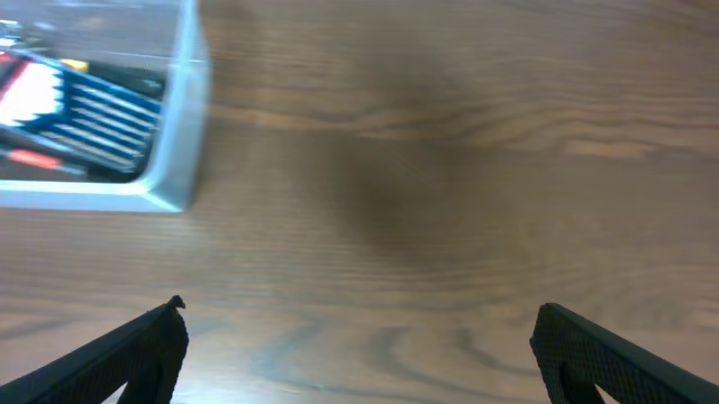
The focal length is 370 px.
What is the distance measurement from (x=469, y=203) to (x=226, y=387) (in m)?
0.27

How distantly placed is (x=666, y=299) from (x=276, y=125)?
1.384ft

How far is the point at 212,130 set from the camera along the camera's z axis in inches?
13.81

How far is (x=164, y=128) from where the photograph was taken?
0.24 meters

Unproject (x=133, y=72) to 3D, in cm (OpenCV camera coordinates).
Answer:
(-21.2, -12.2, 34.3)

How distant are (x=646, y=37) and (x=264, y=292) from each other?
21.63 inches

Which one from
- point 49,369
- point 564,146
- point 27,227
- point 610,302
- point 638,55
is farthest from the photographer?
point 638,55

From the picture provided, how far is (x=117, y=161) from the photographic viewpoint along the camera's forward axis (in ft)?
1.04

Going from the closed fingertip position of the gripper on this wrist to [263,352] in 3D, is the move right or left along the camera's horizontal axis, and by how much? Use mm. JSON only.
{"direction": "left", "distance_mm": 76}

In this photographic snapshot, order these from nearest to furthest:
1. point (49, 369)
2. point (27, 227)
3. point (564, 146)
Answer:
point (49, 369), point (27, 227), point (564, 146)

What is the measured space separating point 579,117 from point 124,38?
478 mm

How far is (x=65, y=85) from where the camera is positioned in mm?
323

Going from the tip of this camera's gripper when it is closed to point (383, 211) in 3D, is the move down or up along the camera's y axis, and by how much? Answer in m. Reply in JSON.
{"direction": "up", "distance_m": 0.024}

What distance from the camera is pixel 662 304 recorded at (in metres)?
0.35

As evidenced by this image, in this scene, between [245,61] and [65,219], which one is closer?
[65,219]

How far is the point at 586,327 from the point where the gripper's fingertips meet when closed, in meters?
0.05

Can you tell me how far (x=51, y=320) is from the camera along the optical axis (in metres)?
0.29

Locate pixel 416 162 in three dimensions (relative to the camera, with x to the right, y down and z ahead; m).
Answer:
(0.060, -0.038, 0.367)

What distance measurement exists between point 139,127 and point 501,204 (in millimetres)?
351

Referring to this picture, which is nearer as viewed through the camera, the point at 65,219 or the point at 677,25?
the point at 65,219

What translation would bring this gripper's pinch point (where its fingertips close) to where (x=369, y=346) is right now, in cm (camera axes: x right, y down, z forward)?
(1.1, 9.0, 21.6)

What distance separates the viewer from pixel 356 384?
0.990 ft

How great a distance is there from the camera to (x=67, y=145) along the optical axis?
30.9cm

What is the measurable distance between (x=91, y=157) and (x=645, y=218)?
0.54 metres

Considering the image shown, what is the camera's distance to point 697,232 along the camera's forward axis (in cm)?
38.2

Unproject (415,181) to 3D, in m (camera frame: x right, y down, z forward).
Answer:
(0.058, -0.019, 0.361)

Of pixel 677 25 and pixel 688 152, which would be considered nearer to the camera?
pixel 688 152
